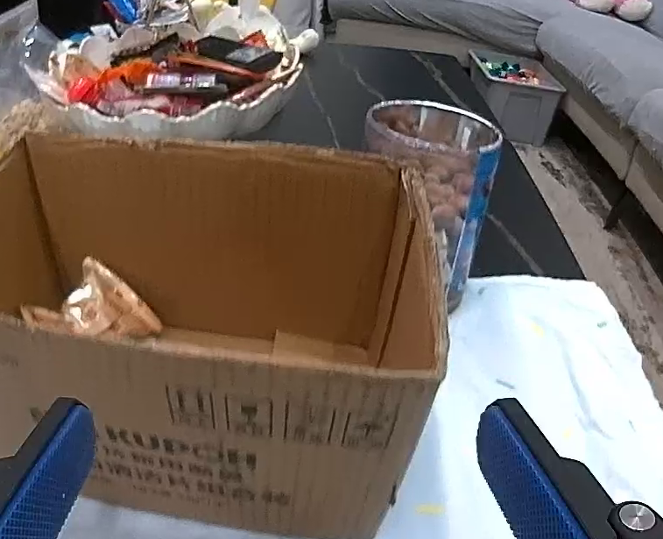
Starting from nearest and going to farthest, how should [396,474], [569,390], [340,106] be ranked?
[396,474] < [569,390] < [340,106]

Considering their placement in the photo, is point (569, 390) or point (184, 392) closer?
point (184, 392)

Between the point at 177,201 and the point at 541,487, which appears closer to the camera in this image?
the point at 541,487

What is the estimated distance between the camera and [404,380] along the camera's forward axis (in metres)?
0.171

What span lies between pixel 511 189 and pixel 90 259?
46.2 cm

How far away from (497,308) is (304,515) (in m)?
0.247

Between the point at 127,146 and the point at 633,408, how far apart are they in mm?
387

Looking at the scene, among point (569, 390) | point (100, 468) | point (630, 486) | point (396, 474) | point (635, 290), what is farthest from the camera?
point (635, 290)

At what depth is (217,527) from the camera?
266 mm

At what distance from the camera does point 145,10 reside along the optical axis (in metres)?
0.820

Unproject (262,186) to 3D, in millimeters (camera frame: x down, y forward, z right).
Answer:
(-46, 295, -38)

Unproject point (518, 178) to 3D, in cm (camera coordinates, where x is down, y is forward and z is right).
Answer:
(-10.8, 61.9, 22.6)

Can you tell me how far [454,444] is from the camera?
323 millimetres

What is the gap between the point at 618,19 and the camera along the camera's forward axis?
5.944 feet

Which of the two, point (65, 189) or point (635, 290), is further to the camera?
point (635, 290)

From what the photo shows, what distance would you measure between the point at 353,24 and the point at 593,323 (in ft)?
5.323

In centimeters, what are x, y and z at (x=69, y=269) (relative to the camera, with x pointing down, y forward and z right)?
(0.1, 34.2, -18.0)

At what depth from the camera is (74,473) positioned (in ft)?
0.326

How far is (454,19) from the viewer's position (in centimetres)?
168.0

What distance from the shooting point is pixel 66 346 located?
173 mm

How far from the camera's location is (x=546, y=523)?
0.276 feet

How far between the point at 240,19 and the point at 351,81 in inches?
7.92

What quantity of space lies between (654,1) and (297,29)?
1.651m
